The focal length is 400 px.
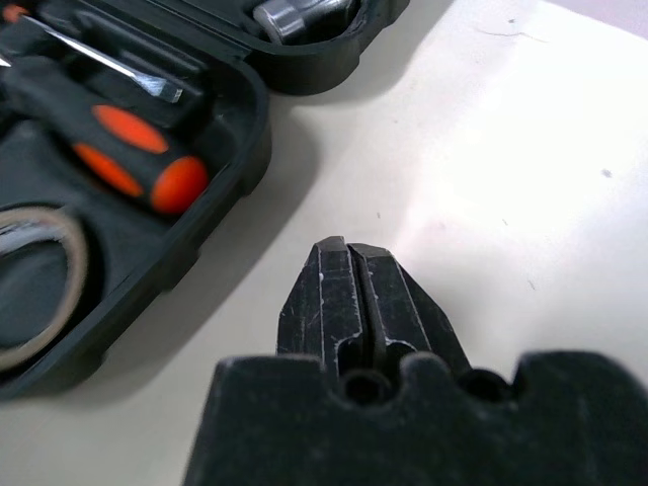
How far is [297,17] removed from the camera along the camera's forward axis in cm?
16.1

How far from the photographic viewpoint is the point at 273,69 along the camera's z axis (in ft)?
0.517

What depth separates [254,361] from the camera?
61mm

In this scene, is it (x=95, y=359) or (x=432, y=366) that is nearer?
(x=432, y=366)

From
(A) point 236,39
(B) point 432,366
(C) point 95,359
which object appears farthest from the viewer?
(A) point 236,39

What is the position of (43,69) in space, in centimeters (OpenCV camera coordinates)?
(-10.8, -6.7, 15.4)

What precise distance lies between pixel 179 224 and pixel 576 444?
108 millimetres

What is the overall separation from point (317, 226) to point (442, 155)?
0.179ft

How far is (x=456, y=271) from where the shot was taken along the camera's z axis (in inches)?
5.18

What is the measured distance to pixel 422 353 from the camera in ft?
0.210

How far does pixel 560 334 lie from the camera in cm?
12.1

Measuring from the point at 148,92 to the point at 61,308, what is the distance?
89 mm

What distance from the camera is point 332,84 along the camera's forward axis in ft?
0.548

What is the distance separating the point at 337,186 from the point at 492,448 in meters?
0.113

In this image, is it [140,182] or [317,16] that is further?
[317,16]

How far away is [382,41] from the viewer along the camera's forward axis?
172 mm

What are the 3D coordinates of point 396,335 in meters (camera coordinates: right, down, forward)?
(0.013, 0.015, 0.066)

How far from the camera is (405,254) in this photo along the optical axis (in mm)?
137

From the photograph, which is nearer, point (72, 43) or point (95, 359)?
point (95, 359)

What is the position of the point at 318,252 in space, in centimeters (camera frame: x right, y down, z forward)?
(0.0, 0.2, 9.1)

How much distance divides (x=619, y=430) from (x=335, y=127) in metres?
0.136

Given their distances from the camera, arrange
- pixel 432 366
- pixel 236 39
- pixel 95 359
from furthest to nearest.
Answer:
pixel 236 39 > pixel 95 359 > pixel 432 366

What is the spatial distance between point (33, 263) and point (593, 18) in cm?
23.4
